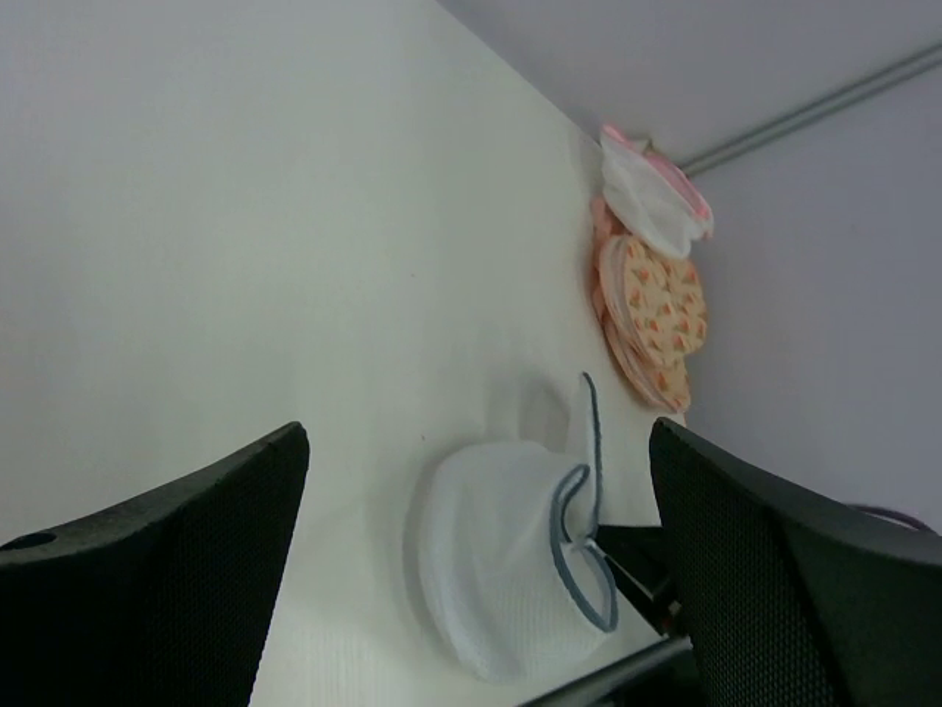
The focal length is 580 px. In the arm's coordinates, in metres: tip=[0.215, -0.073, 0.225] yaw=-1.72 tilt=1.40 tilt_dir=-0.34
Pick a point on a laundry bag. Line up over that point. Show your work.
Laundry bag: pixel (518, 585)
Going straight down, the gripper lands at: (142, 519)
Error right in the image ≈ 0.215 m
Error up in the image ≈ -0.023 m
Image right, in the arm's axes = (cos(yaw), sin(yaw)) = (cos(-1.72), sin(-1.72)) = (-0.149, -0.989)
Image up, in the arm's axes = (-sin(yaw), cos(yaw)) = (0.989, -0.149)
Move = error right × image right + error up × image up = 0.215 × (-0.149, -0.989) + (-0.023) × (0.989, -0.149) = (-0.055, -0.209) m
Target = tip + move = (0.215, -0.073) + (-0.055, -0.209) = (0.160, -0.282) m
Distance to move = √((-0.055)² + (-0.209)²) = 0.216 m
Lined up already (within 0.02 m)? 0.216 ≥ 0.02, so no
